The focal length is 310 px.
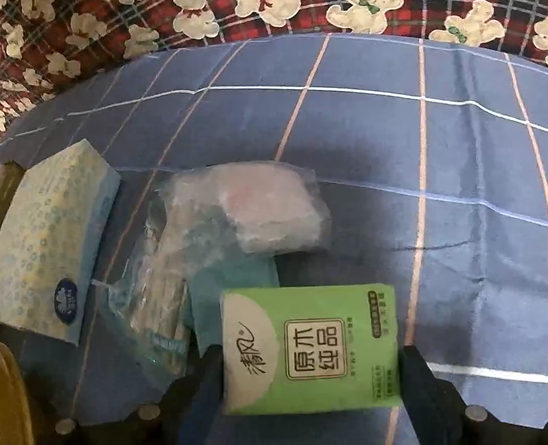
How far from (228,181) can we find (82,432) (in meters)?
0.115

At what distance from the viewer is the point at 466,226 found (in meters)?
0.143

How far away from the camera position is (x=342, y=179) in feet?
0.580

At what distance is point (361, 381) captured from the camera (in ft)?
0.316

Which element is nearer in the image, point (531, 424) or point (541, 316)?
point (531, 424)

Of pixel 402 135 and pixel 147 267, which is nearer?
pixel 147 267

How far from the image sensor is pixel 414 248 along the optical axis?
145mm

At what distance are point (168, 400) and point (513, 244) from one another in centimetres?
17.7

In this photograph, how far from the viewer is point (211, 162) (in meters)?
0.210

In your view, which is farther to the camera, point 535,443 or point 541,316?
point 541,316

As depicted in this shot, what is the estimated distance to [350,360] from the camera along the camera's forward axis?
0.100 metres

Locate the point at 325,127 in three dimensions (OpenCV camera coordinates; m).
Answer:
(0.033, -0.065, 0.203)

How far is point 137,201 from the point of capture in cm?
21.1

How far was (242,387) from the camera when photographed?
98mm

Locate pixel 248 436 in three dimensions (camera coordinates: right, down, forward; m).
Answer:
(-0.015, 0.098, 0.118)

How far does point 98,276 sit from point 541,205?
0.953ft

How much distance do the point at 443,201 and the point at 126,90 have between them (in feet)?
1.155

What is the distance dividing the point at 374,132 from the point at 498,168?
0.085 metres

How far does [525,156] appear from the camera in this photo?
15.7 cm

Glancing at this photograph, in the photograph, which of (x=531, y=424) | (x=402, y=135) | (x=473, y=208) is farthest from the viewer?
(x=402, y=135)

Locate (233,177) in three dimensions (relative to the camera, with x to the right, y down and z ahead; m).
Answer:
(-0.019, -0.021, 0.140)

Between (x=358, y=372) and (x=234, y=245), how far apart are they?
2.78 inches

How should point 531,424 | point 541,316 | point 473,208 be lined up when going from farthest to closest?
point 473,208 → point 541,316 → point 531,424
